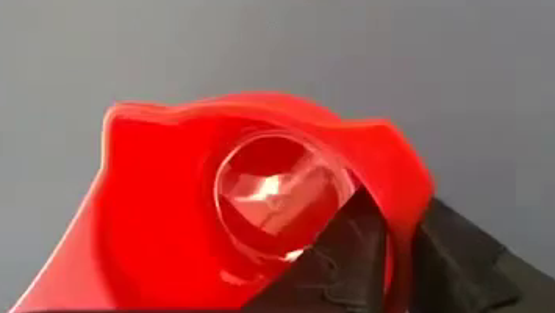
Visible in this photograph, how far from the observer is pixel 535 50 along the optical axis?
0.137 meters

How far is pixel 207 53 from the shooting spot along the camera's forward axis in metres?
0.177

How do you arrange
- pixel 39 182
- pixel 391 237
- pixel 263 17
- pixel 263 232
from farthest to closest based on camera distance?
1. pixel 39 182
2. pixel 263 17
3. pixel 263 232
4. pixel 391 237

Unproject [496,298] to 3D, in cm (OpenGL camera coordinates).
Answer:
(2.6, -1.7, -5.9)

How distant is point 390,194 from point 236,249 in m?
0.052

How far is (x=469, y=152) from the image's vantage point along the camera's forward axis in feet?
0.488

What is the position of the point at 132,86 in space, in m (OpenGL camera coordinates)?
(-0.052, 0.025, -0.190)

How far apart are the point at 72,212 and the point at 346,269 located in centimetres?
16.6

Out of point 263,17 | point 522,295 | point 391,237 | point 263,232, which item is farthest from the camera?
point 263,17

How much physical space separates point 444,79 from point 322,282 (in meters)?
0.102

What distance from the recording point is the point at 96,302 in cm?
12.2

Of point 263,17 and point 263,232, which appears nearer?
point 263,232

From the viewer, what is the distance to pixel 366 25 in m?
0.155

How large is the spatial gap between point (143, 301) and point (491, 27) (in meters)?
0.118

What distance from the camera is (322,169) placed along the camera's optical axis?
0.412 ft

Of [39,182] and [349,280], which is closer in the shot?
[349,280]

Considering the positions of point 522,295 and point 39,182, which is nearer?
point 522,295

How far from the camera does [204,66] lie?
0.584 feet

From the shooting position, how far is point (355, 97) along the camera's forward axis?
16.0 centimetres

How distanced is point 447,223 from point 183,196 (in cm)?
7.3

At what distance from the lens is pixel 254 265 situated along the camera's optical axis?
0.133 metres

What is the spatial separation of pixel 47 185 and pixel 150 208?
0.099 metres

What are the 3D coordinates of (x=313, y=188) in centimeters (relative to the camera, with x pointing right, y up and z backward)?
(0.9, -0.8, -12.7)
